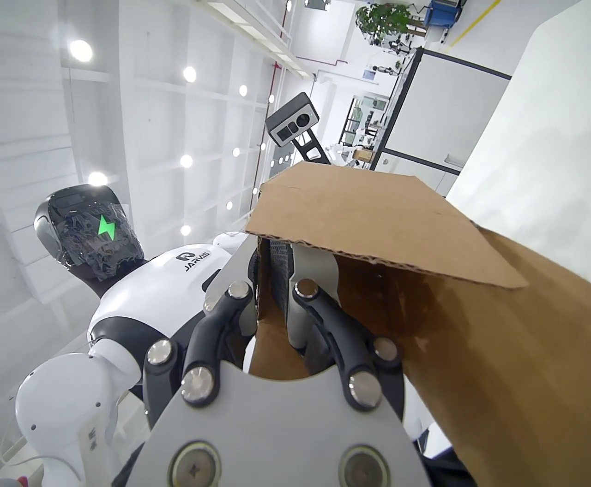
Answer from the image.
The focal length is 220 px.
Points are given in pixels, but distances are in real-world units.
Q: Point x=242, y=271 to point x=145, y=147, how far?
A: 467.0 cm
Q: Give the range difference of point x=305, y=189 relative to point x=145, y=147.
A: That's about -369.6 cm.
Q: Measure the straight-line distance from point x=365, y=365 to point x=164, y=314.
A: Around 37.6 cm, point to point.
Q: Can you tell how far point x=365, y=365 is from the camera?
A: It's about 6.1 cm away.
